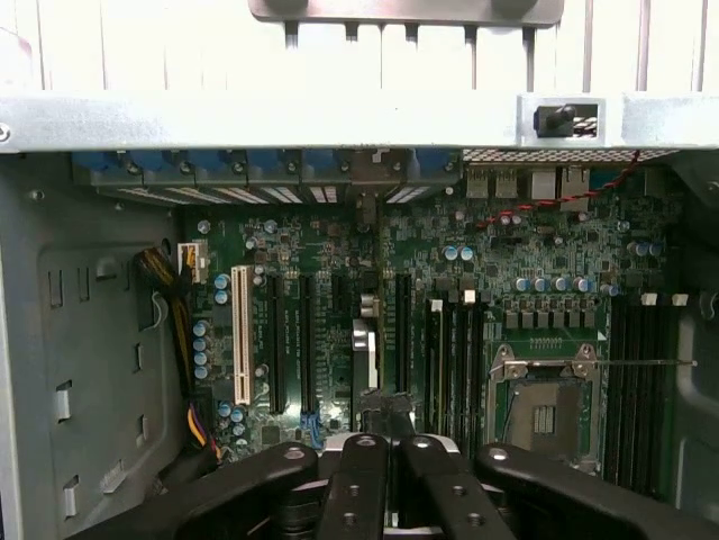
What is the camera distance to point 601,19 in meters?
0.29

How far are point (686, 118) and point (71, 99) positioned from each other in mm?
183

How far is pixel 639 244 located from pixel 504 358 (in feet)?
0.37

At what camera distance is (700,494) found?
281 mm

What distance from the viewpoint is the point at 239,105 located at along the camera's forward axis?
12.8cm

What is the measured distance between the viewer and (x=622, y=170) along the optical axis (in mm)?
265

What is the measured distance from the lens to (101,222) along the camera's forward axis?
192 millimetres

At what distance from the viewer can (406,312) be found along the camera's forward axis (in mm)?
283

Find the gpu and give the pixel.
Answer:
(363, 349)

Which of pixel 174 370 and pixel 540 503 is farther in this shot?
pixel 174 370

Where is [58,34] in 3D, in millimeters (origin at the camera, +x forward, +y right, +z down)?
(280, -191, -154)

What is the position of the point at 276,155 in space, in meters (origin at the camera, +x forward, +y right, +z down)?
(0.159, -0.029, -0.043)

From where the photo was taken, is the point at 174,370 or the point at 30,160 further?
the point at 174,370

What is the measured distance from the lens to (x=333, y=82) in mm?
292

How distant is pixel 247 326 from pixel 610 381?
0.789ft

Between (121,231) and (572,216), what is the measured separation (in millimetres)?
262

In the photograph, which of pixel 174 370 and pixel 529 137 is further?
pixel 174 370

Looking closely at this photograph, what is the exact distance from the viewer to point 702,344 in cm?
28.1
